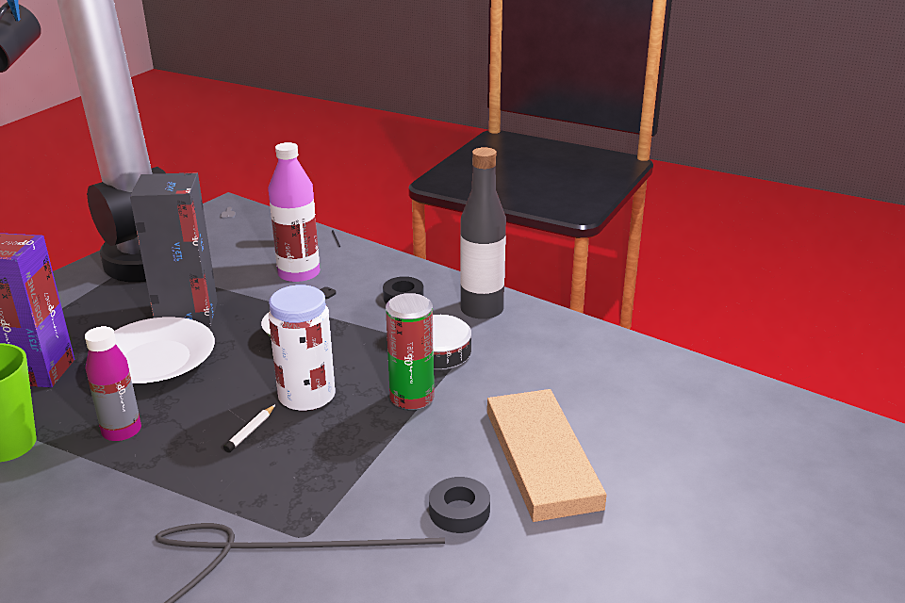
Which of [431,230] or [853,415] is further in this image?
[431,230]

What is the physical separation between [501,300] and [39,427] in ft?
1.969

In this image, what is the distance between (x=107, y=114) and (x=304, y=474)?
60.1 centimetres

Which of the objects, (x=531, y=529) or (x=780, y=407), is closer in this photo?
(x=531, y=529)

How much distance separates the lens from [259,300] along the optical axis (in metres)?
1.336

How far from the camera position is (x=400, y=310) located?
1053 millimetres

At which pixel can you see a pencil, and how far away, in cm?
[248,430], 107.1 cm

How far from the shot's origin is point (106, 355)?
102.0 centimetres

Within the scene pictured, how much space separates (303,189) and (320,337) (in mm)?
323

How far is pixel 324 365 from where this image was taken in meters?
1.092

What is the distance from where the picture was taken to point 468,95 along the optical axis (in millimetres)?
3604

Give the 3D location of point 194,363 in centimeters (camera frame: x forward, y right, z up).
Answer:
(117.5, -32.0, -7.7)

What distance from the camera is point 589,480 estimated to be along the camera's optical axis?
97.4 cm

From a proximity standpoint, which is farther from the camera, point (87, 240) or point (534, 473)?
point (87, 240)

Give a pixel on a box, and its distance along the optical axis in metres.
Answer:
[545, 456], 1.008 metres

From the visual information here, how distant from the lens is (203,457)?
1044 millimetres

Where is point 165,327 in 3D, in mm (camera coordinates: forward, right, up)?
(1250, -380, -34)

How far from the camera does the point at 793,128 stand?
3.086 metres

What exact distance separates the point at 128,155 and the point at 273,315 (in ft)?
1.390
